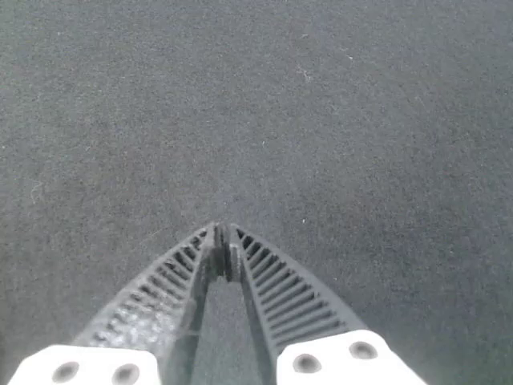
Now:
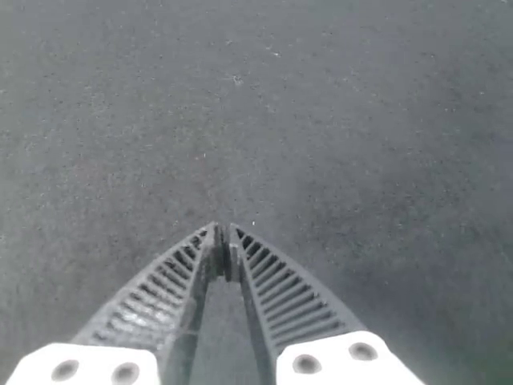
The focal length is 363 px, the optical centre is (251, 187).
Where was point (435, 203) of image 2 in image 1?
[488, 240]
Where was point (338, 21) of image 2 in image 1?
[419, 40]
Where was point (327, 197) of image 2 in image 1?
[382, 212]
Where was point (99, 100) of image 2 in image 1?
[162, 65]
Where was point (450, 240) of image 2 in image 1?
[496, 279]
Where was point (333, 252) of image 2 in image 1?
[380, 267]
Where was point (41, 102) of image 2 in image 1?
[100, 52]
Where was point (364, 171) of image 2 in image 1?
[423, 194]
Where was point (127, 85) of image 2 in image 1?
[194, 56]
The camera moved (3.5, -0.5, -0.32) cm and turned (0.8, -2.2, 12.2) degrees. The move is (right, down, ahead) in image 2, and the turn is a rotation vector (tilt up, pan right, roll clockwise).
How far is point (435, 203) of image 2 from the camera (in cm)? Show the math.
Match in image 1: (488, 240)
Lens distortion: small
With the camera's turn undone = (488, 240) rotated by (-0.8, 2.2, -12.2) degrees = (515, 192)
Shift in x = 515 - 435 = 80 px
Pixels from centre = 515 - 251 = 264 px
Depth = (focal length × move right - pixels from centre × move ahead) / shift = (363 × 3.5 - 264 × (-0.32)) / 80 = (1270.5 - (-84.48)) / 80 = 1354.98 / 80 = 16.9 cm
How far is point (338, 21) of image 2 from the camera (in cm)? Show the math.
Match in image 1: (419, 40)
Lens distortion: small
With the camera's turn undone = (419, 40) rotated by (-0.8, 2.2, -12.2) degrees = (400, 9)
Shift in x = 400 - 338 = 62 px
Pixels from centre = 400 - 251 = 149 px
Depth = (focal length × move right - pixels from centre × move ahead) / shift = (363 × 3.5 - 149 × (-0.32)) / 62 = (1270.5 - (-47.68)) / 62 = 1318.18 / 62 = 21.3 cm
